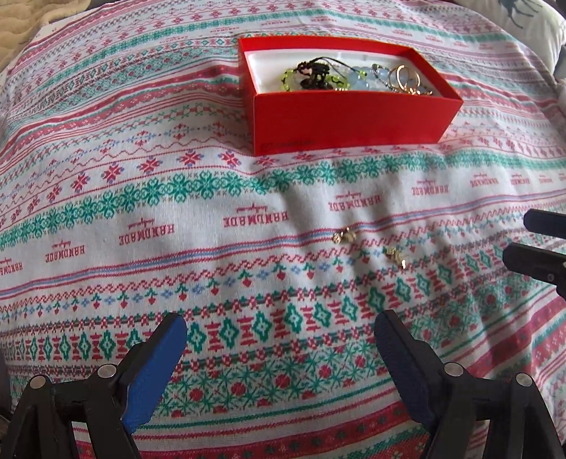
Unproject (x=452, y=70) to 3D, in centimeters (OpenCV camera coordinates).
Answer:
(25.0, -23.8, 29.0)

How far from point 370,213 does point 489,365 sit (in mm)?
138

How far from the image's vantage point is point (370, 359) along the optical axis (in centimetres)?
12.9

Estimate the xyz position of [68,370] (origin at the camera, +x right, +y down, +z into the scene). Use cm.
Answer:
(-13.4, 8.7, 11.0)

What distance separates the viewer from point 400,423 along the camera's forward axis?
10.7 centimetres

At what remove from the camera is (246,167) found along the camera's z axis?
0.19 meters

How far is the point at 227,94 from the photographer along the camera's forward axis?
0.23 meters

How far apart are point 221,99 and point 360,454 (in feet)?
0.92

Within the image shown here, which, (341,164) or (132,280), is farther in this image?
(341,164)

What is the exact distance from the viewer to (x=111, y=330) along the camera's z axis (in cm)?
12.7

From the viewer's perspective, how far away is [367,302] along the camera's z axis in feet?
0.49

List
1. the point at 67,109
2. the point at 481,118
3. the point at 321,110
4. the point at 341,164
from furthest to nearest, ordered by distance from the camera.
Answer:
1. the point at 481,118
2. the point at 67,109
3. the point at 341,164
4. the point at 321,110

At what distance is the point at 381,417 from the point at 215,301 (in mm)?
112

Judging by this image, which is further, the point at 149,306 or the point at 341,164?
the point at 341,164

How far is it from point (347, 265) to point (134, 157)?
0.540 feet

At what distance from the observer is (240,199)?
0.549 ft

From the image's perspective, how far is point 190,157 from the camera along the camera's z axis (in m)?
0.17

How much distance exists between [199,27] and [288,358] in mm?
417

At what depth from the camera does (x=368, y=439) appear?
103mm

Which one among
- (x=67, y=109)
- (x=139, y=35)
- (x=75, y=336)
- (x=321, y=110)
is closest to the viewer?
(x=75, y=336)

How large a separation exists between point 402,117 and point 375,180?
0.197ft

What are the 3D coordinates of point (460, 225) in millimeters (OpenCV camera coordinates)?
(140, -4, 180)

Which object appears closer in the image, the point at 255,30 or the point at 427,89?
the point at 427,89
